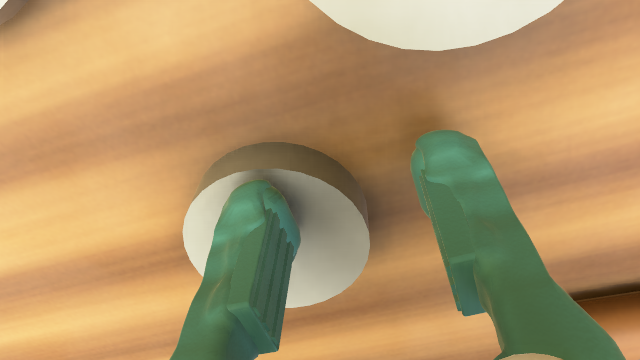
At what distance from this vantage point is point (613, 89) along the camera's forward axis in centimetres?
12.5

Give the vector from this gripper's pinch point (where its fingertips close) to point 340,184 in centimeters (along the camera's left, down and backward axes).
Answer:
(0.3, -0.2, -1.0)

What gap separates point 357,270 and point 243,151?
0.051 m

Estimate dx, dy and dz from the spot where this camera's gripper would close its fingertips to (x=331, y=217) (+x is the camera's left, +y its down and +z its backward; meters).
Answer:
(0.005, 0.007, -0.012)

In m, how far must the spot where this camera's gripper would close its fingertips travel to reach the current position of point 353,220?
0.015

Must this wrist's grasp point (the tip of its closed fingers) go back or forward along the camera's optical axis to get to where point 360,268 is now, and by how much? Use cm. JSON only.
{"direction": "forward", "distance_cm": 2.3}

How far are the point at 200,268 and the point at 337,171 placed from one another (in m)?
0.054

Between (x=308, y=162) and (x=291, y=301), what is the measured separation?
0.051m

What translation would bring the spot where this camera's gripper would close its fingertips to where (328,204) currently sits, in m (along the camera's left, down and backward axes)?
(0.006, 0.003, -0.010)

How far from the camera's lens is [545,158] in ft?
0.451

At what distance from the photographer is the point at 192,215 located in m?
0.136

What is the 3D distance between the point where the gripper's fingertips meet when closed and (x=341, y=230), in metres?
0.019

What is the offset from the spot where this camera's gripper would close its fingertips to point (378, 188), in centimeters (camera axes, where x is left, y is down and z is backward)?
(-1.0, -0.1, -2.3)

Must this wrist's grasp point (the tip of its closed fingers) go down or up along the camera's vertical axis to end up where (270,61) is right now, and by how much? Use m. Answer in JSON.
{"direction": "up", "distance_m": 0.035}

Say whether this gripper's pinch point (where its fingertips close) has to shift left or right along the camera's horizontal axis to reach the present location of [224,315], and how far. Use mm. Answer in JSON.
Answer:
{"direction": "left", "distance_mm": 27}

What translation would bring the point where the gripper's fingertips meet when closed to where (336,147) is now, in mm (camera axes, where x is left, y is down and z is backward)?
(3, -13, -15)

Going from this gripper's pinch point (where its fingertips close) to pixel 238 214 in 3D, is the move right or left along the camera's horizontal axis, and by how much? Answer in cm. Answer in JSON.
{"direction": "left", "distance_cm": 2.8}

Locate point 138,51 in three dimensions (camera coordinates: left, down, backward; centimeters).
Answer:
(4.7, -3.3, -12.3)

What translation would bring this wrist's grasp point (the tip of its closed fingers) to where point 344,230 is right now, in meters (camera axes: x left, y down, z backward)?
(0.001, 0.011, -0.015)

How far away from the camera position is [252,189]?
0.116 m
